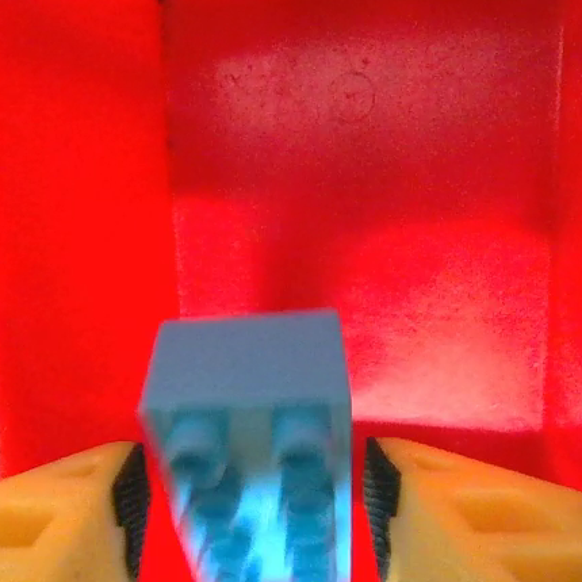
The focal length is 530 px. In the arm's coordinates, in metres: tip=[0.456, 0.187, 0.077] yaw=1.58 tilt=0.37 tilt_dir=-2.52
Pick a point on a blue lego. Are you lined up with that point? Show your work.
Blue lego: pixel (245, 372)
Going straight down, the gripper lands at: (255, 464)
Error right in the picture ≈ -0.002 m
Error up in the picture ≈ 0.016 m
Picture right, in the arm's axes = (cos(yaw), sin(yaw)) = (cos(1.58), sin(1.58)) = (-0.009, 1.000)
Picture up, in the arm's axes = (-sin(yaw), cos(yaw)) = (-1.000, -0.009)
Move = error right × picture right + error up × picture up = -0.002 × (-0.009, 1.000) + 0.016 × (-1.000, -0.009) = (-0.016, -0.002) m
Goal = tip + move = (0.456, 0.187) + (-0.016, -0.002) = (0.440, 0.185) m
Length of the move = √((-0.016)² + (-0.002)²) = 0.016 m
Lined up (within 0.02 m)? 0.016 < 0.02, so yes
